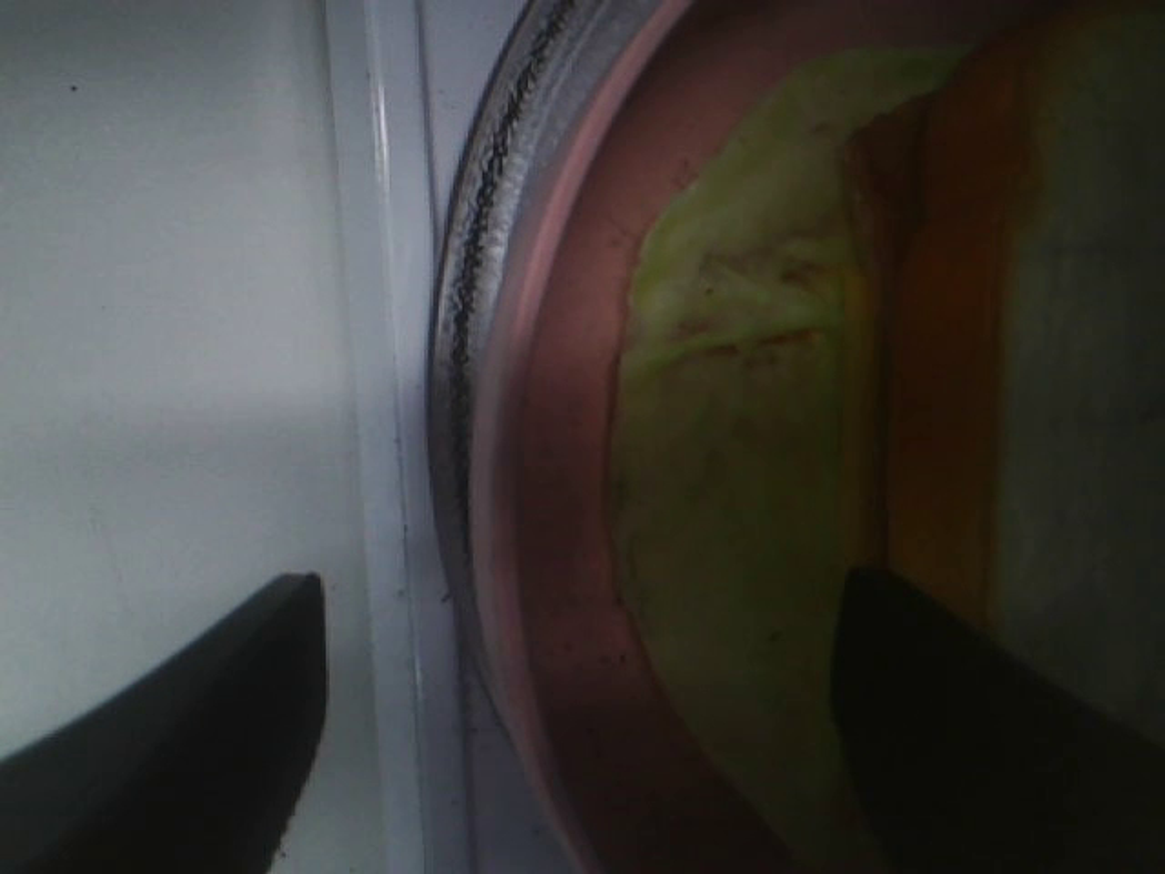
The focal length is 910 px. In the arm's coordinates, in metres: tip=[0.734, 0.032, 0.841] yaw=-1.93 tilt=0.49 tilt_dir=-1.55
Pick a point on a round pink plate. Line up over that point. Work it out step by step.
Round pink plate: at (548, 548)
Spot straight below the gripper: (479, 552)
Error right in the image ≈ 0.009 m
Error up in the image ≈ 0.001 m
Image right, in the arm's axes = (cos(yaw), sin(yaw)) = (cos(-1.93), sin(-1.93)) = (-0.352, -0.936)
Image up, in the arm's axes = (-sin(yaw), cos(yaw)) = (0.936, -0.352)
Move = error right × image right + error up × image up = 0.009 × (-0.352, -0.936) + 0.001 × (0.936, -0.352) = (-0.002, -0.009) m
New position = tip + move = (0.734, 0.032) + (-0.002, -0.009) = (0.732, 0.023) m
Distance to move = √((-0.002)² + (-0.009)²) = 0.009 m
Lined up before the move (within 0.02 m)? 0.009 < 0.02, so yes
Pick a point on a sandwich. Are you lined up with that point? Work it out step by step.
Sandwich: at (765, 474)
Spot straight below the gripper: (479, 552)
Error right in the image ≈ 0.047 m
Error up in the image ≈ 0.012 m
Image right, in the arm's axes = (cos(yaw), sin(yaw)) = (cos(-1.93), sin(-1.93)) = (-0.352, -0.936)
Image up, in the arm's axes = (-sin(yaw), cos(yaw)) = (0.936, -0.352)
Move = error right × image right + error up × image up = 0.047 × (-0.352, -0.936) + 0.012 × (0.936, -0.352) = (-0.005, -0.048) m
New position = tip + move = (0.734, 0.032) + (-0.005, -0.048) = (0.729, -0.016) m
Distance to move = √((-0.005)² + (-0.048)²) = 0.048 m
Lined up (within 0.02 m)? 0.048 ≥ 0.02, so no
